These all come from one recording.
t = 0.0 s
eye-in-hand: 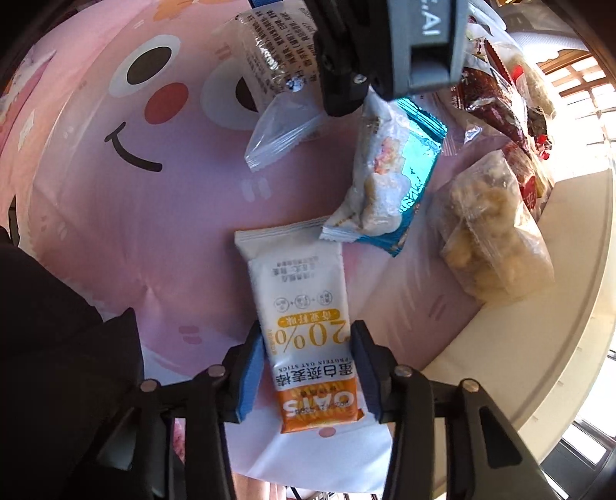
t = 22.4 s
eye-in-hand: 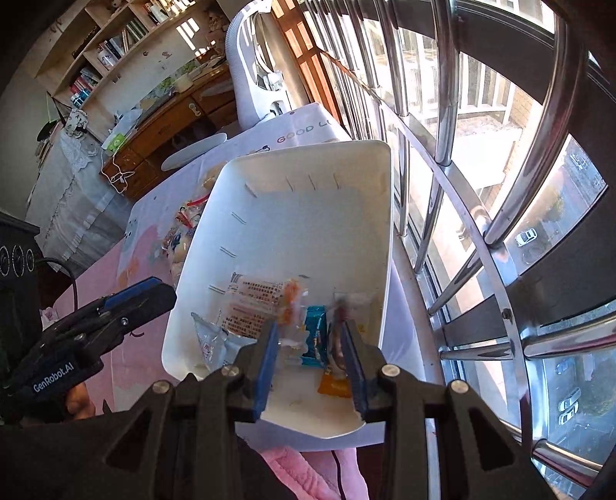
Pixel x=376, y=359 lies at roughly 8.6 centimetres from the camera.
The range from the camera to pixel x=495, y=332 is 23.4 centimetres.
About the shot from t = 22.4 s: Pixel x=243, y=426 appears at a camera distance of 26.0 centimetres.
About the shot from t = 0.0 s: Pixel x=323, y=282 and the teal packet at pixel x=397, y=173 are 5.7 centimetres apart.
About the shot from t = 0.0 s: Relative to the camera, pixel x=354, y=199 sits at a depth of 9.3 centimetres.
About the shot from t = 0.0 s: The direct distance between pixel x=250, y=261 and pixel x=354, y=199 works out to 5.3 centimetres.
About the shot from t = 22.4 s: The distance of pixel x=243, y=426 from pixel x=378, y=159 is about 39.9 centimetres.
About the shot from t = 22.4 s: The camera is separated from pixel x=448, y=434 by 5.1 centimetres.
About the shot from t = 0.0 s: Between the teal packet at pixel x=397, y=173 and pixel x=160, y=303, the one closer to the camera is the teal packet at pixel x=397, y=173.
